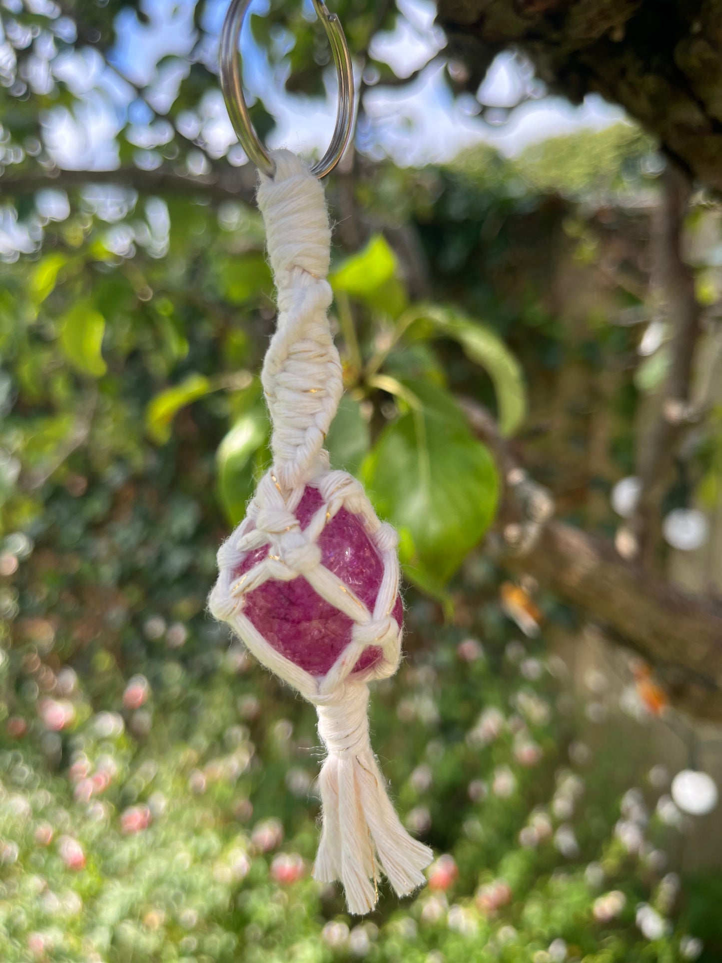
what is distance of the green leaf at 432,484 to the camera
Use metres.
0.221 metres
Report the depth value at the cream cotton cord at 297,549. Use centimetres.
12.0 centimetres
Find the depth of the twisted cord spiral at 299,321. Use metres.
0.127 metres
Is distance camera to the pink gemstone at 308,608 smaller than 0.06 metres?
No
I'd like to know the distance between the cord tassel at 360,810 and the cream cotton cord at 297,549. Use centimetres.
5.1 centimetres
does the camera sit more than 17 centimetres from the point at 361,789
No
